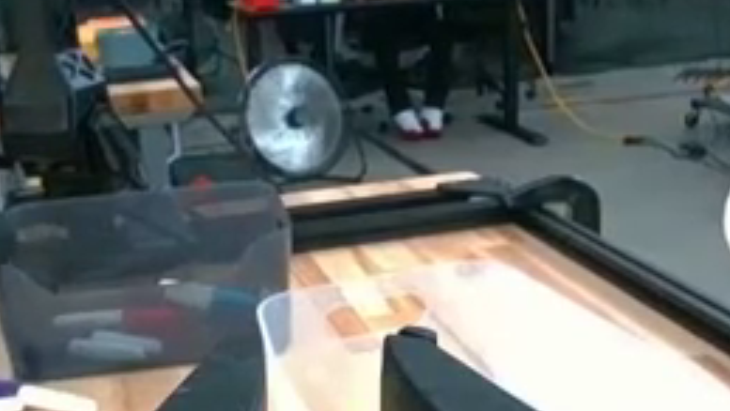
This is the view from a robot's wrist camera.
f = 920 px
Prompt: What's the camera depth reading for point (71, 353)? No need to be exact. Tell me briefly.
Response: The camera sees point (71, 353) at a depth of 22 inches.

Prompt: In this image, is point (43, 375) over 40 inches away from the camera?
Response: no

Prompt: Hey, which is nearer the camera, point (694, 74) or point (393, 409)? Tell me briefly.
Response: Of point (694, 74) and point (393, 409), the shallower in depth is point (393, 409).

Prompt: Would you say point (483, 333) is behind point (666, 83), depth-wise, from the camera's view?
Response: no

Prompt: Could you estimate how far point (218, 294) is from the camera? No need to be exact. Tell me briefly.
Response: The distance between the lens and point (218, 294) is 22 inches.

